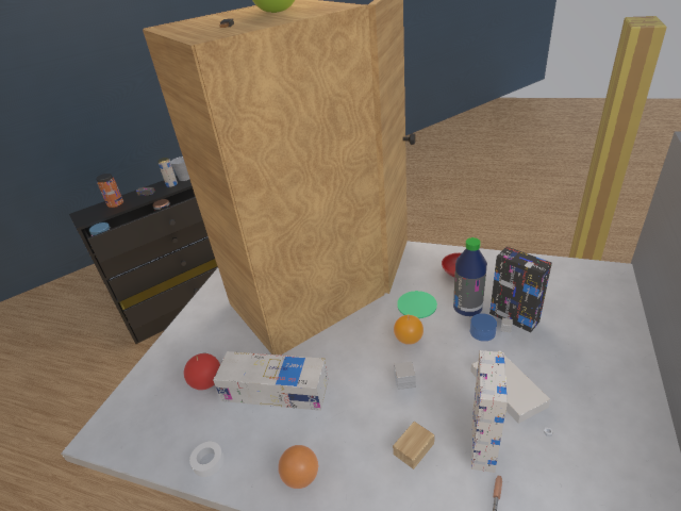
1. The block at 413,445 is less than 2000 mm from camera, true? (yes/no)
Yes
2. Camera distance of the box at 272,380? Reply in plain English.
I'd say 885 mm.
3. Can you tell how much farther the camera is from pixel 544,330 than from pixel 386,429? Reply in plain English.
Around 155 mm, I think.
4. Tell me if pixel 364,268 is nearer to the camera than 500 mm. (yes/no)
No
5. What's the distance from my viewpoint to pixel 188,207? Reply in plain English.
Depth: 2161 mm.
